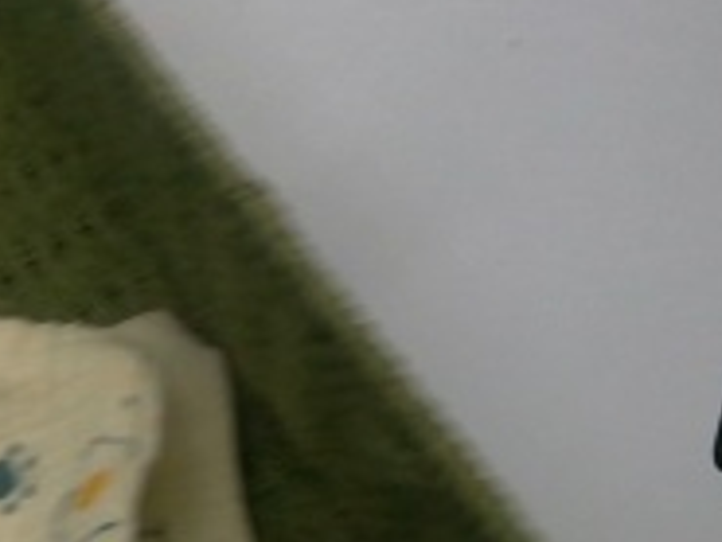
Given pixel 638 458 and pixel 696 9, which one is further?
pixel 696 9

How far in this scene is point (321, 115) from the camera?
0.296 metres

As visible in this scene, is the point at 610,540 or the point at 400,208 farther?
the point at 400,208

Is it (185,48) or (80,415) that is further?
(185,48)

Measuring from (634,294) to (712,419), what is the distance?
0.142ft

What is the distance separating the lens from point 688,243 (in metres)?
0.282

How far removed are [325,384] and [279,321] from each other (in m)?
0.016

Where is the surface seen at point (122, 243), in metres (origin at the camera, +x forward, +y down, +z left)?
(0.268, -0.009, 0.077)

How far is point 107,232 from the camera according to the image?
269mm

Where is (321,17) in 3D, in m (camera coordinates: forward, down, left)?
(0.314, -0.091, 0.015)

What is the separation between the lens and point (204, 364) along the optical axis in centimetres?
23.2

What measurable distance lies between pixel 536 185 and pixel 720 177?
0.196 ft

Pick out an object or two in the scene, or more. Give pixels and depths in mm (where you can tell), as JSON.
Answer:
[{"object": "pale blue mat", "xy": [610, 111], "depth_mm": 302}, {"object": "basket wall", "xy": [357, 446]}, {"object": "cloth", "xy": [64, 540], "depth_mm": 182}]

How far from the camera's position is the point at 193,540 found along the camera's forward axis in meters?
0.219

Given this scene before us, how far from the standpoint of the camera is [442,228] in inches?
11.02

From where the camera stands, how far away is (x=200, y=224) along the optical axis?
0.582ft

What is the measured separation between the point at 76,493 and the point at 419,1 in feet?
0.712

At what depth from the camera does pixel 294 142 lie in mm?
291
